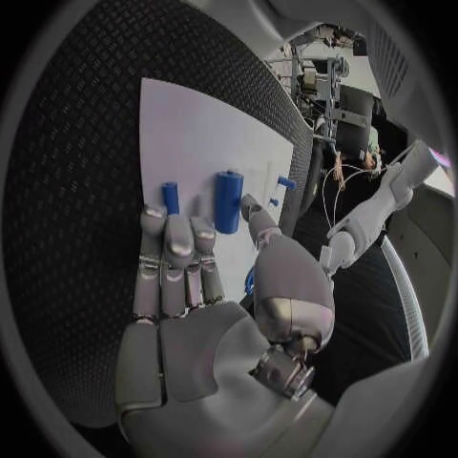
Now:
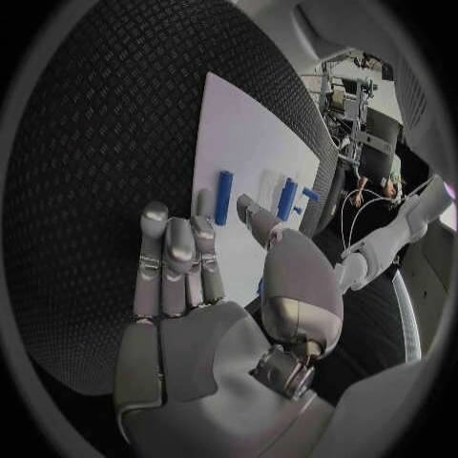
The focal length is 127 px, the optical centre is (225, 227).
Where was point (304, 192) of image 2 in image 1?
[280, 181]
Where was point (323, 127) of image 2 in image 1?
[296, 112]
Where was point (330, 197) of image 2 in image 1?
[310, 177]
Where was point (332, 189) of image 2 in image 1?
[311, 170]
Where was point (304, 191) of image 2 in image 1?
[280, 180]
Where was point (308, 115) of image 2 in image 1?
[277, 102]
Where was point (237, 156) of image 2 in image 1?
[198, 162]
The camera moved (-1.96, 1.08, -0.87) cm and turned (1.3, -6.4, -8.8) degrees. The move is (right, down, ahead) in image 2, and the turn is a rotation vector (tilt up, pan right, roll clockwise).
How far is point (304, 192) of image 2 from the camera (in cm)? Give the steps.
Same point in image 1: (280, 181)
Lens distortion: too large to triangulate
Estimated depth ~ 27.3 cm
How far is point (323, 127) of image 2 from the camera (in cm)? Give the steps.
Same point in image 1: (296, 112)
Lens distortion: too large to triangulate
Estimated depth ~ 27.0 cm
